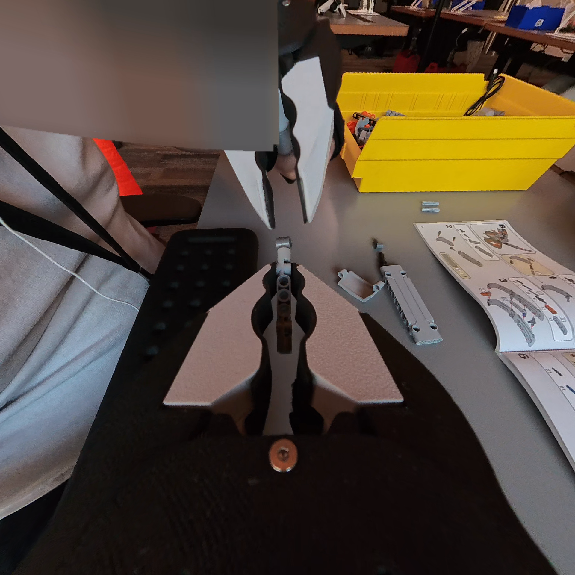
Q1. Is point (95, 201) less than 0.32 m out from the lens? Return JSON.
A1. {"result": true}

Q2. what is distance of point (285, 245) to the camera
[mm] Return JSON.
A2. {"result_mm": 134}

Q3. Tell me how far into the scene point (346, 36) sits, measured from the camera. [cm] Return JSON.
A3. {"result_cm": 114.9}

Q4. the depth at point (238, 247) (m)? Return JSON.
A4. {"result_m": 0.254}

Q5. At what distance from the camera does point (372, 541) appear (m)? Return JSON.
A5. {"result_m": 0.040}

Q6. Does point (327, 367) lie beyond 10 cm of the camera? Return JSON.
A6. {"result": false}

